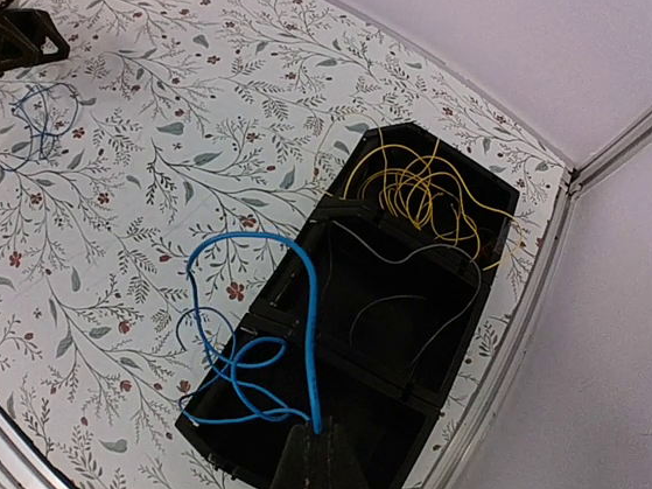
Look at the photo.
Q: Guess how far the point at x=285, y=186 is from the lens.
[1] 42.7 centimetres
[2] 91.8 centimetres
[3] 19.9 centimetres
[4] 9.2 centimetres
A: 1
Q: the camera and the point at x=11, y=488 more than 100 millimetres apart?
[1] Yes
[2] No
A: 1
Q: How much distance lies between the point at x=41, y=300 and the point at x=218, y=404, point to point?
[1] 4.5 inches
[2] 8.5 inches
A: 2
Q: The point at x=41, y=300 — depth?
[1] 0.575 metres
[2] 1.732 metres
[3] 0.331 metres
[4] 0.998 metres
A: 3
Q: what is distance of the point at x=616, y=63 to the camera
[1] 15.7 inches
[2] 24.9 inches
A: 1
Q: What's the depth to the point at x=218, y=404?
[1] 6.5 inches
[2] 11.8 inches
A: 2
